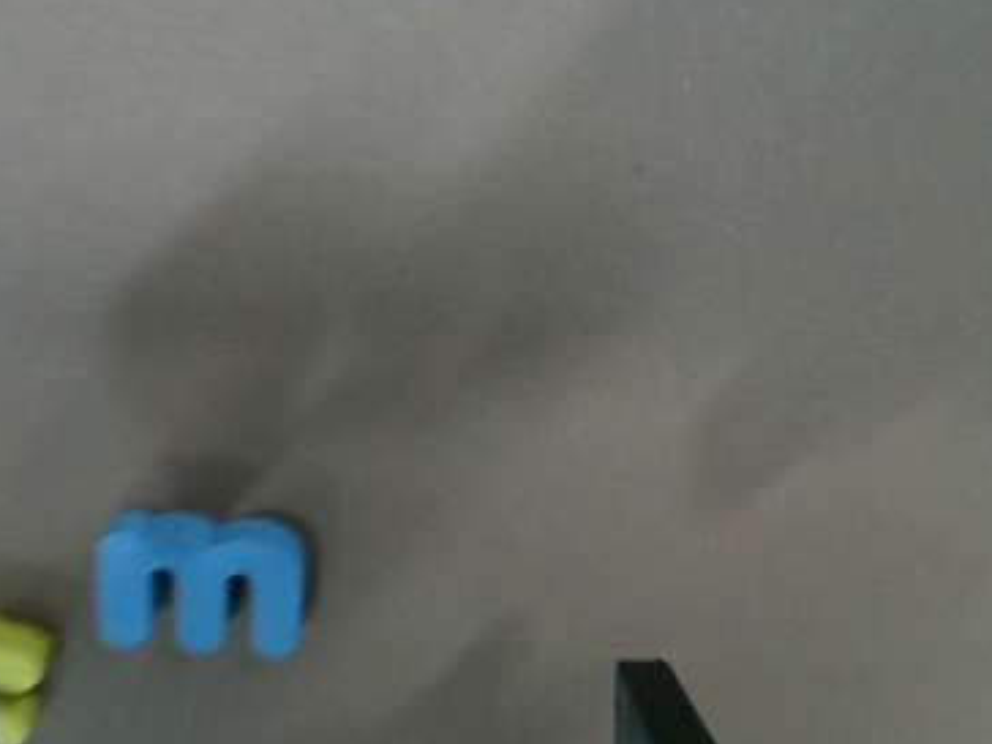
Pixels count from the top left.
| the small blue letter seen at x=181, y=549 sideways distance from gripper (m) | left by 0.024 |
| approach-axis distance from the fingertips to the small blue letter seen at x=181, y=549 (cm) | 2.5 |
